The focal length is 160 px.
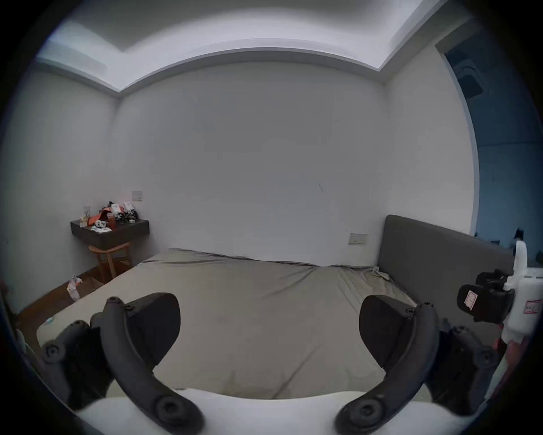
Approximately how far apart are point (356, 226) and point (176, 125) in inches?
73.90

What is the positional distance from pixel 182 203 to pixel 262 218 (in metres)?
0.731

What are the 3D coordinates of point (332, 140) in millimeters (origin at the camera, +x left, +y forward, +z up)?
(-496, 1150, 634)

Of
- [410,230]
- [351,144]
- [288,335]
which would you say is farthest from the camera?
[351,144]

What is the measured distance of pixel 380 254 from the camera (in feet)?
4.018

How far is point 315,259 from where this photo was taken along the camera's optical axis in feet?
4.322

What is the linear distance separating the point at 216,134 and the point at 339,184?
1.095m

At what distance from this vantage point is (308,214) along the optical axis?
4.127 feet

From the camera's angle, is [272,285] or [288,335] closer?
[288,335]

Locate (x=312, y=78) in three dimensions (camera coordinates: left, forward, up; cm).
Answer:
(-36.2, 105.7, 124.9)

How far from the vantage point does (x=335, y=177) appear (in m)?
1.199

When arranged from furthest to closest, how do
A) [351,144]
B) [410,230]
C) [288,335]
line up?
1. [351,144]
2. [410,230]
3. [288,335]

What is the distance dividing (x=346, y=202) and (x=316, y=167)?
0.378 metres

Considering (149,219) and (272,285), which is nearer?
(272,285)

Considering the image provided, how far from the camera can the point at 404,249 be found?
35.67 inches

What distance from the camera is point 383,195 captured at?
3.907ft

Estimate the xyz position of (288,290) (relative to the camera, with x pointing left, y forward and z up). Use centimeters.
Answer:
(-10.3, 93.5, -44.9)

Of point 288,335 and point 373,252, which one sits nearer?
point 288,335

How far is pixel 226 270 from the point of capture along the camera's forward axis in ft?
3.662

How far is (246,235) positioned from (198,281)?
548 millimetres

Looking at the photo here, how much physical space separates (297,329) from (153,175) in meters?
1.697

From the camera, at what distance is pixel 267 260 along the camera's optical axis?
134.0cm

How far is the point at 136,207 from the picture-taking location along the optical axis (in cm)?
132.5
